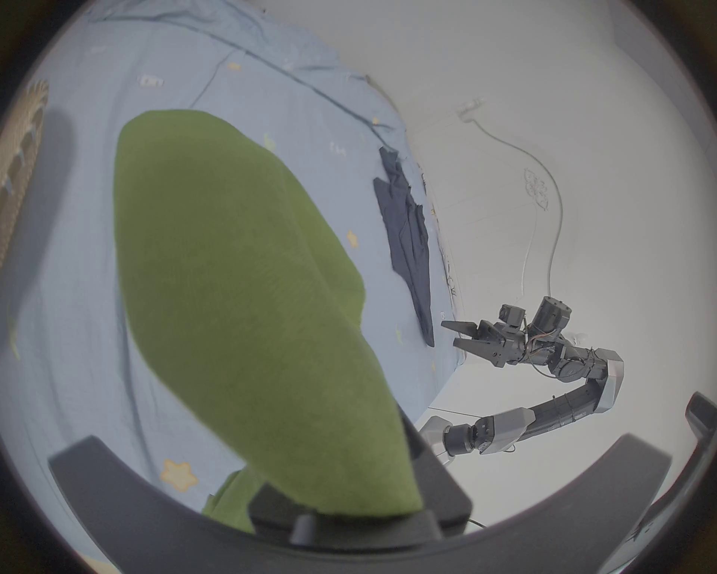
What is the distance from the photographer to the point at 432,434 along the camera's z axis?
1.386 ft

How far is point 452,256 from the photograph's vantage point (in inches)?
36.00

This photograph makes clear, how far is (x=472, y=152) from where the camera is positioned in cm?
82.7

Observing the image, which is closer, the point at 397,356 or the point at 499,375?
the point at 397,356

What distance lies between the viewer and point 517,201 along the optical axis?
69.6cm

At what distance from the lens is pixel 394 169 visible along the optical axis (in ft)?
1.99

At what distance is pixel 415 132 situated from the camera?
1049 mm

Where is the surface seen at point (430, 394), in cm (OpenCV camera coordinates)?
(21.4, 31.8, 50.6)

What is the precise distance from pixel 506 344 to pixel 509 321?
5.3 centimetres

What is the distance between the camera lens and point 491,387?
0.75 meters

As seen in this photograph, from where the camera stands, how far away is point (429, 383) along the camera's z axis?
0.51 meters

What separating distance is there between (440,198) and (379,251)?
77.0cm

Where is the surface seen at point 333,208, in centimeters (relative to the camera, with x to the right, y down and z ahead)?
(-4.7, -15.0, 35.3)

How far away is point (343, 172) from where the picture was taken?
1.339 ft

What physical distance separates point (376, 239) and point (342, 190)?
0.14 metres

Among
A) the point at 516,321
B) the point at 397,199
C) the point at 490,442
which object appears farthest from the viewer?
the point at 397,199

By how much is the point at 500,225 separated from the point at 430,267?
0.45 metres

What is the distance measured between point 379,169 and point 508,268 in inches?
27.52

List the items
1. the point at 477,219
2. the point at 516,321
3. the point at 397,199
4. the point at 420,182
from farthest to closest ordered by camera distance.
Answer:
the point at 420,182 → the point at 477,219 → the point at 397,199 → the point at 516,321

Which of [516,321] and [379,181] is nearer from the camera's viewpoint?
[516,321]

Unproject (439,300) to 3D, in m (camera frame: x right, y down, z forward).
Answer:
(0.324, 0.056, 0.731)

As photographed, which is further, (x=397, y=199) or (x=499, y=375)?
(x=499, y=375)

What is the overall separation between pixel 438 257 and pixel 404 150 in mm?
524
